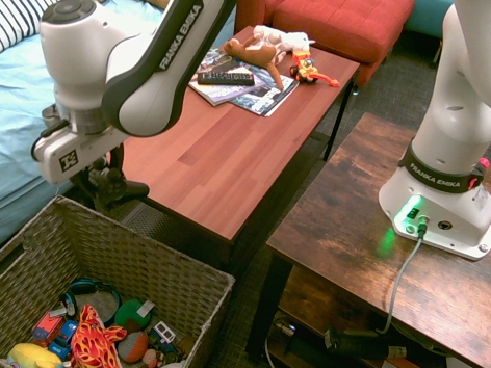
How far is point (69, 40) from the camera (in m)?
0.509
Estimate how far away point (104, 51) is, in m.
0.547
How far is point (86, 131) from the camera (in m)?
0.617
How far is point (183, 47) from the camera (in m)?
0.472
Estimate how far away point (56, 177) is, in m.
0.636
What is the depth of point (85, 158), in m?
0.666
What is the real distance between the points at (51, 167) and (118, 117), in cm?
17.3
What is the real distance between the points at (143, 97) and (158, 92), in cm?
2.0
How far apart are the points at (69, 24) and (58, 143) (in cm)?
18.1
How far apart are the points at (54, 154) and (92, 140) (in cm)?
7.0
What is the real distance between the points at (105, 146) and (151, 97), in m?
0.229
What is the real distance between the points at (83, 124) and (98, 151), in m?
0.084
